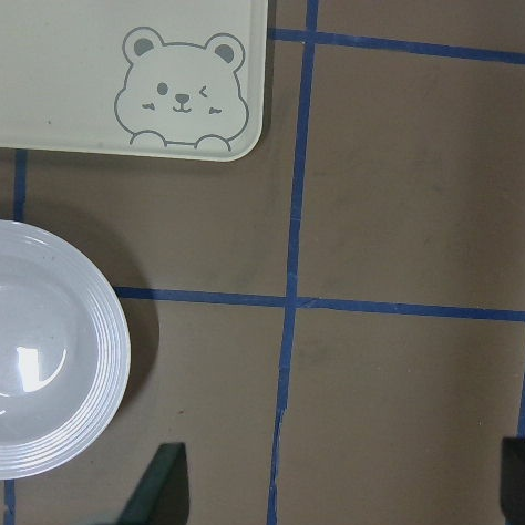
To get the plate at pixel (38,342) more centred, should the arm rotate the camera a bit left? Yes
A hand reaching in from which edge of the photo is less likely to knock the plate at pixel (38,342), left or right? Right
